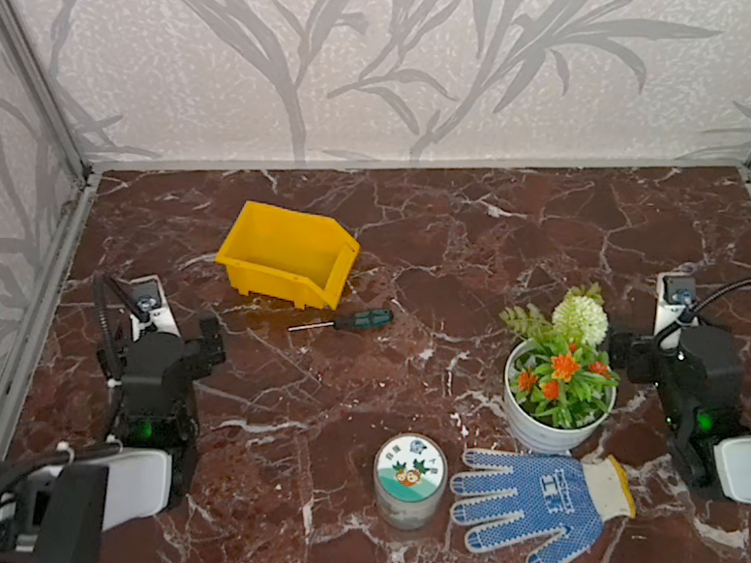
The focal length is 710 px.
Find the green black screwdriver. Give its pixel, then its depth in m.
(366, 319), 1.019 m
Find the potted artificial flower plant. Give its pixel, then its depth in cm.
(561, 389), 77.5 cm
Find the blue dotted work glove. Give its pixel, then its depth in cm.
(525, 498), 87.4 cm
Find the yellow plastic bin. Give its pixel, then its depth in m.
(268, 251), 1.092 m
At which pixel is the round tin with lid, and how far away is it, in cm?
(410, 468), 81.1 cm
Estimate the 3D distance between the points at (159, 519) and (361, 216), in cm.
56.1
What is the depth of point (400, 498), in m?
0.788
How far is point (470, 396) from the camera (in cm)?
96.3
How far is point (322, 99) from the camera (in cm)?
117.8
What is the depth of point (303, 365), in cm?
99.4
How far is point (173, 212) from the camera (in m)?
1.180
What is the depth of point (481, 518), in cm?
85.5
